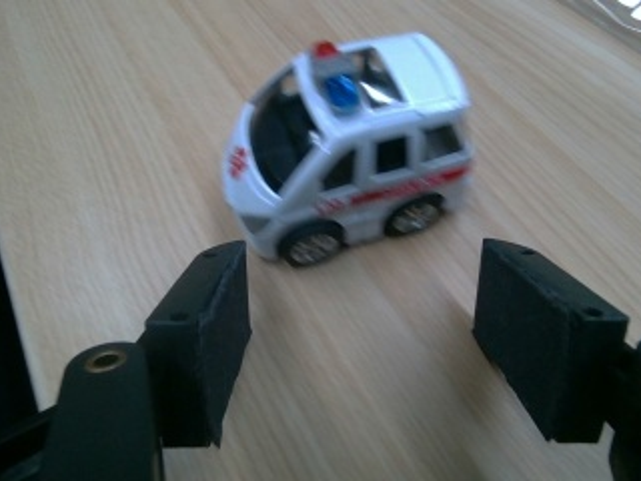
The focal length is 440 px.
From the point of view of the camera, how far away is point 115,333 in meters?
0.110

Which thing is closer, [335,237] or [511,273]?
[511,273]

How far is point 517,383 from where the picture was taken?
7.8cm

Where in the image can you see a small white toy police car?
(353,143)

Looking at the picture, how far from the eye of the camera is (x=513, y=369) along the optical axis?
7.9 cm

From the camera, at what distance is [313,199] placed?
4.13 inches

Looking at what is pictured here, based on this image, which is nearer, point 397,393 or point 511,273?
point 511,273

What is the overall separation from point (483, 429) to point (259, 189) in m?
0.075

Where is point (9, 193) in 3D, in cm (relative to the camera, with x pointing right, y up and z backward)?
(-9.5, 1.4, -13.2)

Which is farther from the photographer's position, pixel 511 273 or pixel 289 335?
pixel 289 335

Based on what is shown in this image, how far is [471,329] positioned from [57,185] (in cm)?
12.8

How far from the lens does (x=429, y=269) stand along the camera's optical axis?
117 millimetres

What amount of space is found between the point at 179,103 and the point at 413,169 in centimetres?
9.0

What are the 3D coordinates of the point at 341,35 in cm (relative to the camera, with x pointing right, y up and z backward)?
(0.8, 8.1, -17.1)

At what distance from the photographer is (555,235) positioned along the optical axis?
0.400 feet

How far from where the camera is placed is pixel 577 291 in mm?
70

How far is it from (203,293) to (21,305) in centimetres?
7.3

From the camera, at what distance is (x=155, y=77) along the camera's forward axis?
0.159 meters
